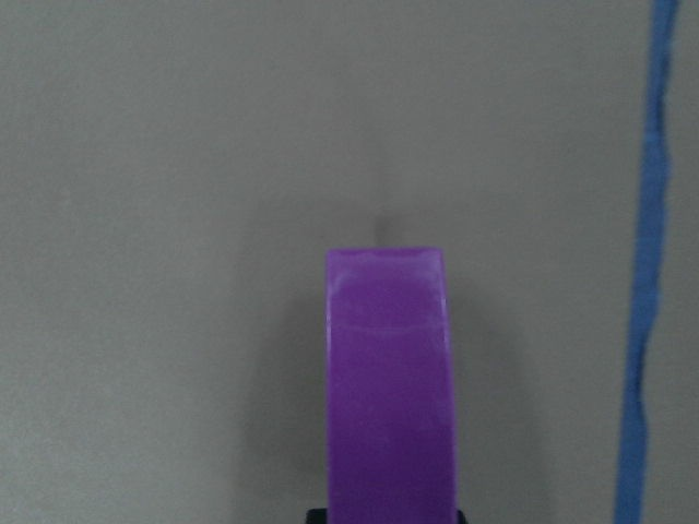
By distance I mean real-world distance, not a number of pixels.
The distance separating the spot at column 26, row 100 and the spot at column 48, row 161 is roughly 2.1 centimeters.
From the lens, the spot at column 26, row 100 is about 16.7 centimeters away.
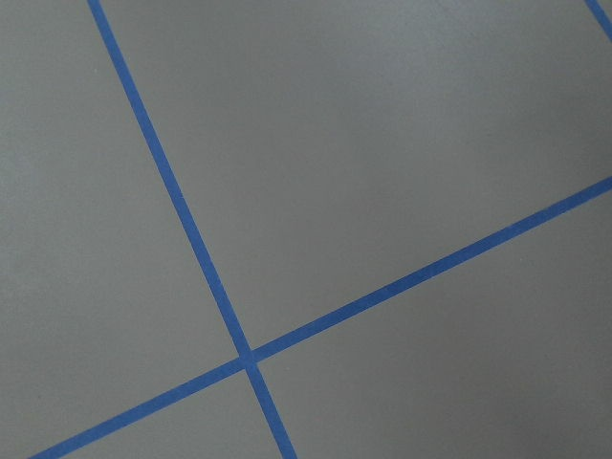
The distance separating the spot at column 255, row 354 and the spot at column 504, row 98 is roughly 29.9 centimeters.
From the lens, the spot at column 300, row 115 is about 38.2 centimeters away.
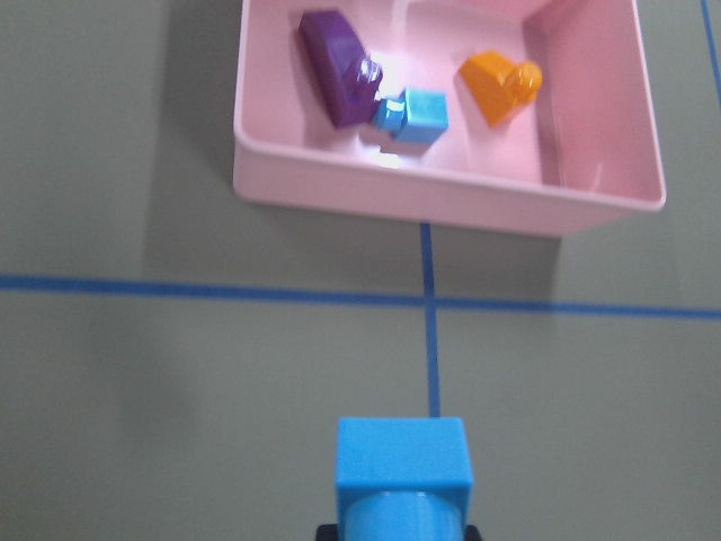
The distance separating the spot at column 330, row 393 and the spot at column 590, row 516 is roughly 24.5 centimeters.
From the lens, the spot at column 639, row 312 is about 50.0 centimeters away.
